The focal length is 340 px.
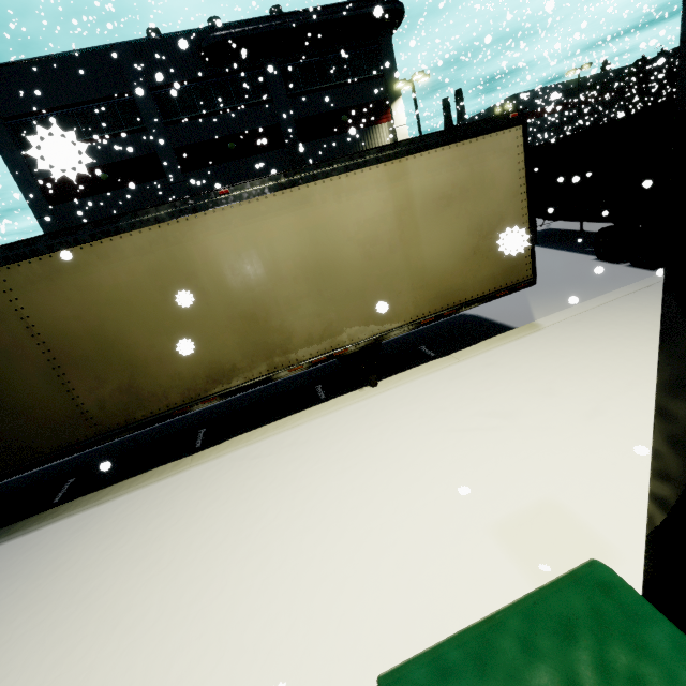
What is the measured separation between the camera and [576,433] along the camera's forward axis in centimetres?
404

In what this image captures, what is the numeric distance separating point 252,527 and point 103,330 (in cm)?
325

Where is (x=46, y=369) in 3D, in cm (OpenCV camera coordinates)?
(-396, 35, 458)

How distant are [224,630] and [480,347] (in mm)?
5635

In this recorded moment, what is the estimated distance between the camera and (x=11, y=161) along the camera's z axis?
19.6m

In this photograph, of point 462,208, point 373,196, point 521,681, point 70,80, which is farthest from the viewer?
point 70,80

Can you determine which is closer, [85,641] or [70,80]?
[85,641]

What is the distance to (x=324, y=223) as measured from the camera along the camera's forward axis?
5.02 metres

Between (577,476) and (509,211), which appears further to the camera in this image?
(509,211)

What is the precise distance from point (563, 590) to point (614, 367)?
432 cm

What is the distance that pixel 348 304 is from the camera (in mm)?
5477

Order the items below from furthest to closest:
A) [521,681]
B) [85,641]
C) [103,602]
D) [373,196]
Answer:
[373,196], [103,602], [85,641], [521,681]

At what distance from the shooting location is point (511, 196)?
5.71m

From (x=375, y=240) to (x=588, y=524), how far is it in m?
4.26

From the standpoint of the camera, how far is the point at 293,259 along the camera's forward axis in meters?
5.05

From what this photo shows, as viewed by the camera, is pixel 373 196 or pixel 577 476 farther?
pixel 373 196

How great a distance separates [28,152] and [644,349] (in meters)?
6.88

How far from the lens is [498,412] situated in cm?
476

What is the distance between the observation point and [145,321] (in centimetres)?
474

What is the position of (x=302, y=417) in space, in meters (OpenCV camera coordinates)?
(-0.69, 1.29, 5.92)

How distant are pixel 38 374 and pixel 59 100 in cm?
2406

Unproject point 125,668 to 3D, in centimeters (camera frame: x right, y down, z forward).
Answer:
(-188, 282, 297)

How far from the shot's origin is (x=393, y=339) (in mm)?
8867
